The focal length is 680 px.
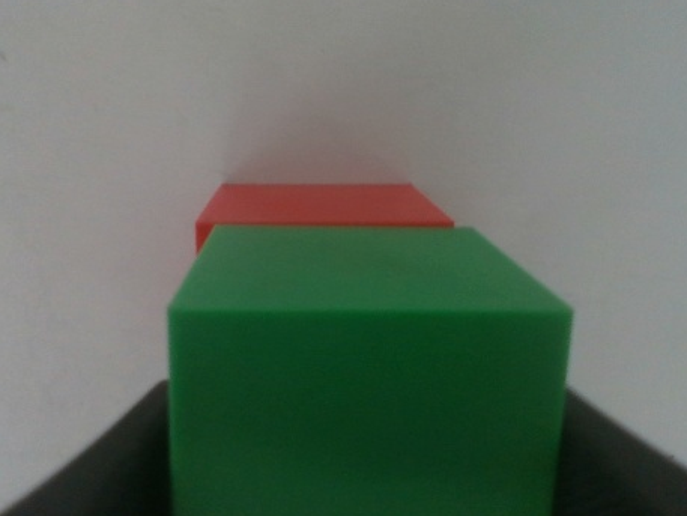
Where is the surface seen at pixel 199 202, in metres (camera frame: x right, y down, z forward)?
(-0.037, -0.014, 0.173)

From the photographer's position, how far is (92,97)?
0.542 ft

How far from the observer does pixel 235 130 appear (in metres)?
0.169

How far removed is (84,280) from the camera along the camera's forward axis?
0.576ft

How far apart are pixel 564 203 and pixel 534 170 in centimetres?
1.2

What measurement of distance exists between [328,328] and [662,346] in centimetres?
13.9

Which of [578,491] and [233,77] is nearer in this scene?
[578,491]

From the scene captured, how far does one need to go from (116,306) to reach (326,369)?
4.24 inches

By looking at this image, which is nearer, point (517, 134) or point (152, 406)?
point (152, 406)

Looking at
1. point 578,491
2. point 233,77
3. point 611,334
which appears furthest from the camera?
point 611,334

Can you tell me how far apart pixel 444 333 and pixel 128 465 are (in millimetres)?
44

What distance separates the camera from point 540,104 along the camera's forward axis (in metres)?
0.172

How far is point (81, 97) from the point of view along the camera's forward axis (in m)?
0.165

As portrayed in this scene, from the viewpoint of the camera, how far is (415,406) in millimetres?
90

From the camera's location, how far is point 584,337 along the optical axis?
0.616 feet

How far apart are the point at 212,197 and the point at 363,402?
0.090 meters

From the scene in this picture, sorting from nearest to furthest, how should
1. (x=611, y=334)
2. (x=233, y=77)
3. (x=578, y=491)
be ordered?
(x=578, y=491)
(x=233, y=77)
(x=611, y=334)

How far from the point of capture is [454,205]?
17.7 centimetres

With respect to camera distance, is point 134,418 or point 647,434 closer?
point 134,418

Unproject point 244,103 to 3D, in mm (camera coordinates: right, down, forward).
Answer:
(-24, -38, 168)

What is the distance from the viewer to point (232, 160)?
0.171m

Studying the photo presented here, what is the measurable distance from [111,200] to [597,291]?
130 millimetres

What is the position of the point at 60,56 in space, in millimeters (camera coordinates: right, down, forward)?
(-67, -48, 163)
